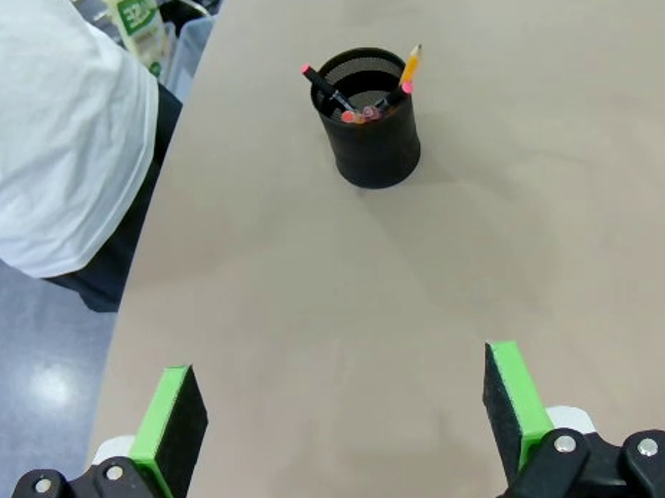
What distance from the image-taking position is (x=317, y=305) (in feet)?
1.466

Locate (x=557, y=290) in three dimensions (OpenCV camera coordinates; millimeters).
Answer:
(186, 35, 404)

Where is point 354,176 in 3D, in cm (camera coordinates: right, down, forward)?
(2.0, -6.6, 47.3)

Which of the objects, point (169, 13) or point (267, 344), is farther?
point (169, 13)

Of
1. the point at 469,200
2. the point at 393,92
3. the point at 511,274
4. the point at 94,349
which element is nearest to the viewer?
the point at 393,92

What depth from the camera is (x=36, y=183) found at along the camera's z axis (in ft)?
1.820

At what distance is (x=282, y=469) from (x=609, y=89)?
0.473 meters

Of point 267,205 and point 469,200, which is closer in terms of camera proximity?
point 469,200

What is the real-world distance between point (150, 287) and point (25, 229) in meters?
0.235

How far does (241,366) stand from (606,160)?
0.381m

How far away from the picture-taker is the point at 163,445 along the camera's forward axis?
0.117 meters

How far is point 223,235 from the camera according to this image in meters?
0.496

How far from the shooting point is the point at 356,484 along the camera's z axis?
38.1 centimetres

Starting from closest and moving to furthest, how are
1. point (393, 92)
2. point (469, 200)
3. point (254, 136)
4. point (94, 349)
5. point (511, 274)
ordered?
1. point (393, 92)
2. point (511, 274)
3. point (469, 200)
4. point (254, 136)
5. point (94, 349)

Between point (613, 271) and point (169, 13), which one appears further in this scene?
point (169, 13)

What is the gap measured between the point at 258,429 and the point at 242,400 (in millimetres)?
29

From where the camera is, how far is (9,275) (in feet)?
5.862

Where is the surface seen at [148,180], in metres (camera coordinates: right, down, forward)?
(-0.263, -0.096, 0.714)

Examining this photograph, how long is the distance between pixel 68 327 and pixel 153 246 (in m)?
1.371

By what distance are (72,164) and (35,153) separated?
54mm

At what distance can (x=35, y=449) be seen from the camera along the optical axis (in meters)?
1.484

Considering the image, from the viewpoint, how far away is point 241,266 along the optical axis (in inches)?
18.80

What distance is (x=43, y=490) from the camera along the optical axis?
9.1cm
